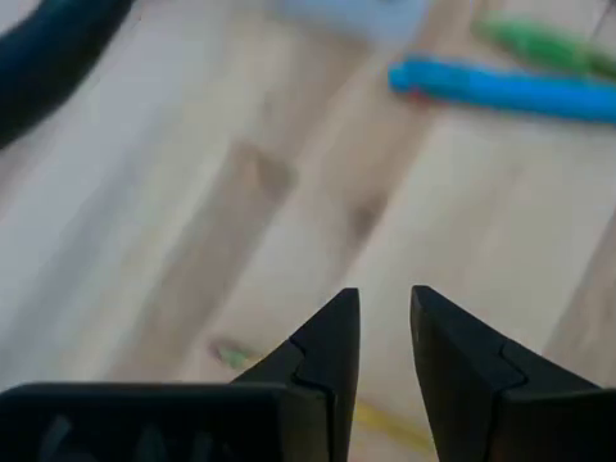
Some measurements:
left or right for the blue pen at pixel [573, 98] right
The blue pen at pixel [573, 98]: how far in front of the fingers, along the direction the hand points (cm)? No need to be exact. 10 cm
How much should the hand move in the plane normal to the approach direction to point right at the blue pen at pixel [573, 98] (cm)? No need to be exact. right by 9 cm, up by 5 cm
